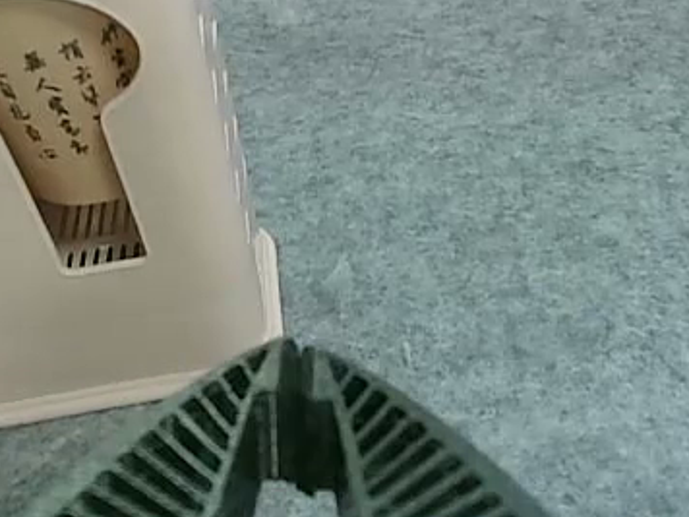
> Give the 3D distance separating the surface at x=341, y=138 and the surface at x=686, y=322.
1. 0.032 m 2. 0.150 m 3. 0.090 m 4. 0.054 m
2.
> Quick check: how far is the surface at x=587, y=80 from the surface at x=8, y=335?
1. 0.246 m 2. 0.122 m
1.
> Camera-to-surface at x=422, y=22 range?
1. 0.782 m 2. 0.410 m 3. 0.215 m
2.
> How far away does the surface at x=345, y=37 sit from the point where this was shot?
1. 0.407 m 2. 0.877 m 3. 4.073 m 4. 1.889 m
1.
